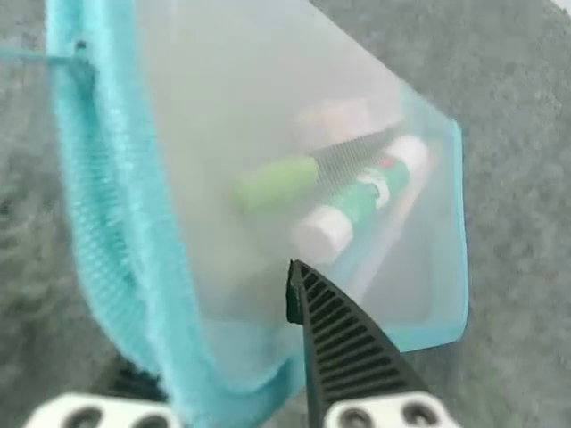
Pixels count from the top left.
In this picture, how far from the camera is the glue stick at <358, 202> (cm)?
20.4
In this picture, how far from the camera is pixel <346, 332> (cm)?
10.1
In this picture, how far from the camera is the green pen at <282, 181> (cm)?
19.3
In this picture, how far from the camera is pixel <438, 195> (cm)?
23.0
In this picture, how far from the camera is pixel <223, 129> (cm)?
18.8
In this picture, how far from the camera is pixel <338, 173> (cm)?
20.8
